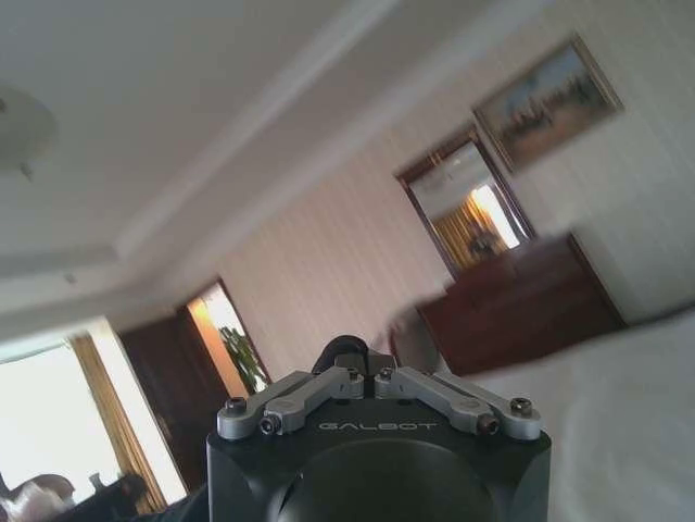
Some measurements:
Operator: How far is the point at [548, 62] from where the picture was taken?
Robot: The point at [548, 62] sits about 2.64 m away.
Operator: The point at [561, 195] is how far from the camera?
Robot: Roughly 2.75 m from the viewpoint.
Operator: Checking: how far is the point at [171, 331] from the point at [548, 62]?
Robot: Somewhere around 4.19 m.
Operator: The point at [171, 331] is it farther from camera than the point at [643, 90]? (yes/no)
Robot: yes
Operator: What's the depth to the point at [50, 34]?
Robot: It's roughly 1.58 m from the lens.
